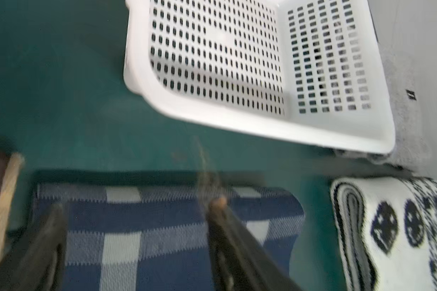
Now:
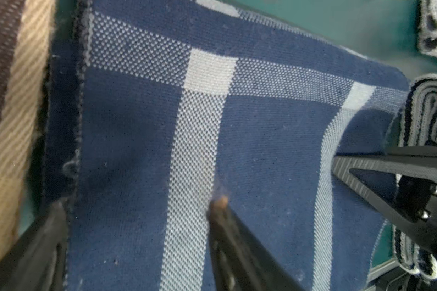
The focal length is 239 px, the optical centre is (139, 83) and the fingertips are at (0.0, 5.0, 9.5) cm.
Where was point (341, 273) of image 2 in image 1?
out of view
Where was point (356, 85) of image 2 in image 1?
[250, 224]
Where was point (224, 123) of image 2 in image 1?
[139, 282]
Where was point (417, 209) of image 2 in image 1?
out of view
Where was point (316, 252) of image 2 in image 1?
out of view
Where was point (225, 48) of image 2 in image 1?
[130, 227]
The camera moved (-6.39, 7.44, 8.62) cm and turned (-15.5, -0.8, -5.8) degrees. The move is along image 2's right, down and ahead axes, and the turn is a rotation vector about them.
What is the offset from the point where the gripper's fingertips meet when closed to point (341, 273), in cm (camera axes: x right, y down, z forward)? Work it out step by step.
In image 1: out of view, so can't triangulate
Estimated depth ≈ 21.0 cm
Right of the camera ≈ 17.8 cm
Down from the camera ≈ 15.8 cm
From the fingertips = (right, down, depth) - fingertips = (17.8, 15.8, 21.0) - (0.0, 5.0, 9.5) = (17.8, 10.8, 11.5) cm
Between the fingers? no
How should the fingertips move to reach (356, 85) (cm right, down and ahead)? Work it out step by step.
In image 1: (250, 224)
Lens distortion: small
With the camera's turn undone = (250, 224) rotated by (15.5, 0.8, 5.8) degrees = (231, 157)
Disparity in x = 231 - 356 = -125 px
Pixels from centre = 231 - 139 = 92 px
Depth = (focal length × move right - pixels from centre × move ahead) / disparity = (239 × (-6.39) - 92 × 8.62) / (-125) = (-1527.21 - 793.04) / (-125) = -2320.25 / (-125) = 18.6 cm
Right of the camera = (x - centre x) × depth / focal length = (356 - 139) × 18.6 / 239 = 16.9 cm
Down from the camera = (y - centre y) × depth / focal length = (85 - 83) × 18.6 / 239 = 0.2 cm
From the fingertips = (right, down, depth) - fingertips = (16.9, 0.2, 18.6) - (0.0, 5.0, 9.5) = (16.9, -4.8, 9.1) cm
Between the fingers? no
